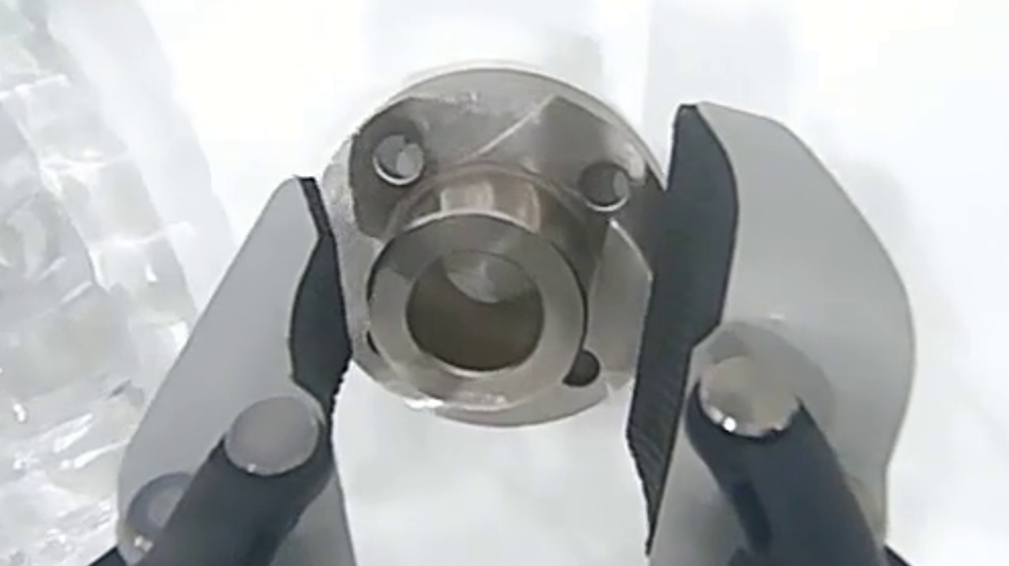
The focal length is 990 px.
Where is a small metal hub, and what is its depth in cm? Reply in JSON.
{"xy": [488, 203], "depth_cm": 11.5}
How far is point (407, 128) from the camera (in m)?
0.123
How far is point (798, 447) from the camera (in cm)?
8.5
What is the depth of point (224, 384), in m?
0.096
